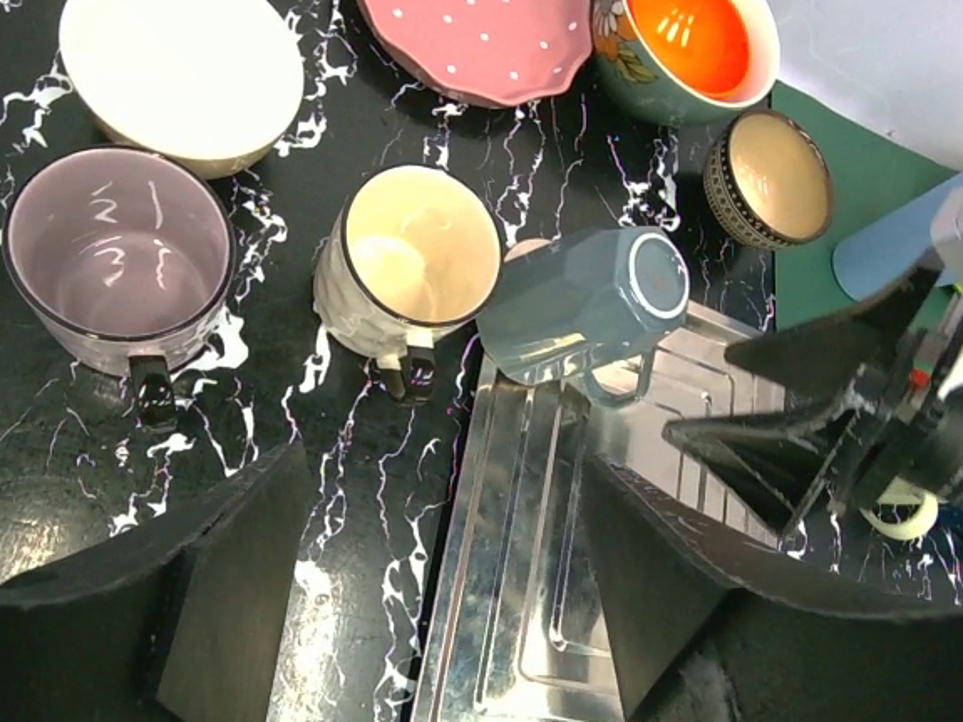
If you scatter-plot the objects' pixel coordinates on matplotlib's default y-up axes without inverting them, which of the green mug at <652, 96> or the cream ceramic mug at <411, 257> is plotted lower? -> the green mug
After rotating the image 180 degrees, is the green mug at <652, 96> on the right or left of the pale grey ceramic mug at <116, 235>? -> left
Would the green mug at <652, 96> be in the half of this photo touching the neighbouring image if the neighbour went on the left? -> no
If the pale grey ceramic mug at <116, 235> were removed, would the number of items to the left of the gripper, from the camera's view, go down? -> yes
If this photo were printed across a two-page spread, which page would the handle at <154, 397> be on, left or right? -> left
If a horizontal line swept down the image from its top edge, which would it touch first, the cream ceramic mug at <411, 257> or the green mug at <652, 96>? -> the green mug
